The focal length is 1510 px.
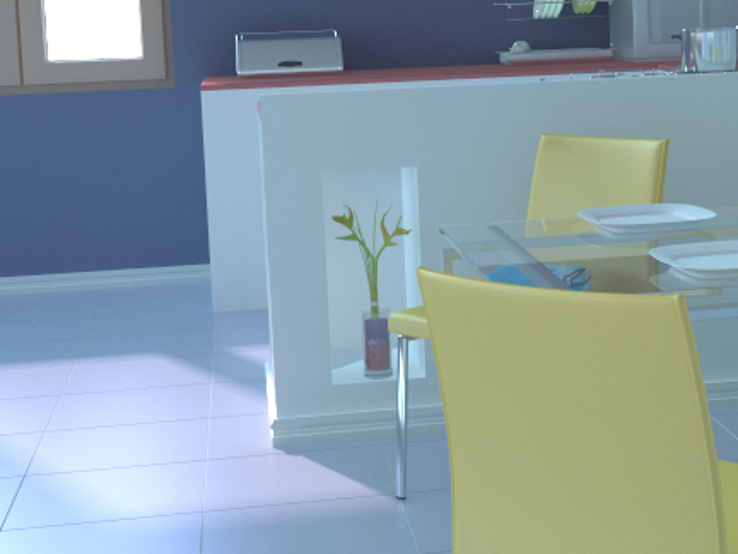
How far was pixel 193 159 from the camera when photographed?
18.4 ft

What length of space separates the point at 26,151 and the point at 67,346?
111 centimetres

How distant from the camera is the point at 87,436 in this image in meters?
3.71

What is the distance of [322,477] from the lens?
10.8 feet

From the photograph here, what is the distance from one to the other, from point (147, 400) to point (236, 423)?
36 centimetres

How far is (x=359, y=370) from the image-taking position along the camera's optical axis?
3655 mm

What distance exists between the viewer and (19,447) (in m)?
3.66

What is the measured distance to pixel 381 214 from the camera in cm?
383

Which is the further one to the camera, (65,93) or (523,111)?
(65,93)

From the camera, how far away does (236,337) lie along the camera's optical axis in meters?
4.70

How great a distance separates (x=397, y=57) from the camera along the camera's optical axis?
221 inches

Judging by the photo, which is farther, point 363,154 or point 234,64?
point 234,64

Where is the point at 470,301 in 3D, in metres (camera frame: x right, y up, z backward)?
(0.11, -0.03, -1.64)

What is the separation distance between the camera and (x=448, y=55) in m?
5.62

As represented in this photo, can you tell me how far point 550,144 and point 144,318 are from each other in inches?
85.7

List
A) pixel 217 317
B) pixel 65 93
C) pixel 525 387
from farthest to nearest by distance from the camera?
1. pixel 65 93
2. pixel 217 317
3. pixel 525 387

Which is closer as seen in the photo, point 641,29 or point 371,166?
point 371,166

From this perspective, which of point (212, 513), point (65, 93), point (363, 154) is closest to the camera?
point (212, 513)

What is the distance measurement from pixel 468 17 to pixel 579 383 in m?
4.16

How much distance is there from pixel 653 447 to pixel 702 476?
6 cm

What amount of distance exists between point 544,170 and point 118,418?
1300 mm

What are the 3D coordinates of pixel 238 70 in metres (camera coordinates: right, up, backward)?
(-0.45, 0.71, -5.25)

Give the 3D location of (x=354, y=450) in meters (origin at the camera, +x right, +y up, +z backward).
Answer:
(-0.03, -0.39, -3.46)
